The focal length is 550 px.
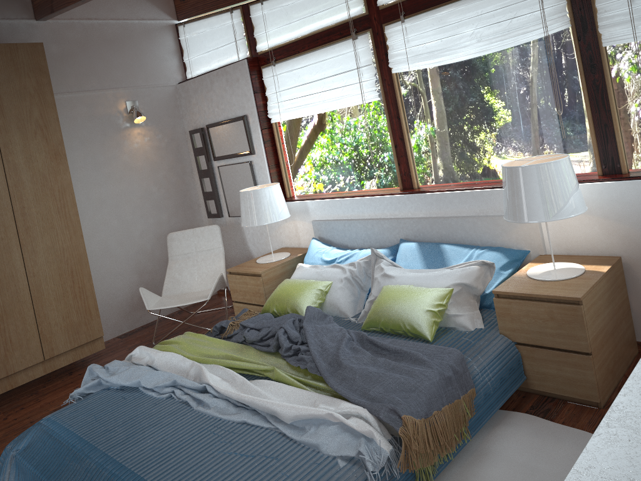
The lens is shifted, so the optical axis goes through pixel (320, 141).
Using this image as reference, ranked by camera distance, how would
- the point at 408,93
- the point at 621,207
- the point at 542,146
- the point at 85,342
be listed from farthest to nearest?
the point at 85,342
the point at 408,93
the point at 542,146
the point at 621,207

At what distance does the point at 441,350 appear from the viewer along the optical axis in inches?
95.4

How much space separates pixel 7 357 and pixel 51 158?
4.60 feet

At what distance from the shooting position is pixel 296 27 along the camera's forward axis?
4431mm

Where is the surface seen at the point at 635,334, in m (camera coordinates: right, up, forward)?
(1.66, -1.02, 2.89)

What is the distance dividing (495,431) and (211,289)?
2.89 meters

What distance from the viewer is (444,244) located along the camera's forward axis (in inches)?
136

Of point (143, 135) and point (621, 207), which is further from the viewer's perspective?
point (143, 135)

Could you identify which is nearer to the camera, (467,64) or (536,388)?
(536,388)

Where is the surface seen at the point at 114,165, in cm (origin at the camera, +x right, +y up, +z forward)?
(-190, -22, 504)

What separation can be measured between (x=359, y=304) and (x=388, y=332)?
1.70ft

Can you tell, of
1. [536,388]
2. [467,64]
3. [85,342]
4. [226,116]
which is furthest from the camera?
[226,116]

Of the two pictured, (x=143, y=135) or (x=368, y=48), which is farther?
(x=143, y=135)

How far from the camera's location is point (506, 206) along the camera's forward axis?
2785 mm

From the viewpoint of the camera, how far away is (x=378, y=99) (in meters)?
3.97

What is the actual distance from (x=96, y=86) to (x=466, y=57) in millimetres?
3365

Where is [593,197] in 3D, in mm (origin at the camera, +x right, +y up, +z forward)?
(1461, -301, 2927)

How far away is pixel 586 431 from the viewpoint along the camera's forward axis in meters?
2.27

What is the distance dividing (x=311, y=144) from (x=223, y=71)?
3.77 feet

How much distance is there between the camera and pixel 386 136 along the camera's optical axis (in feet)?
13.1

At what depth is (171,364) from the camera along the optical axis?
118 inches

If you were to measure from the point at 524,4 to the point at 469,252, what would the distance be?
1.49 metres

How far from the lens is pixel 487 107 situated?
3417 millimetres
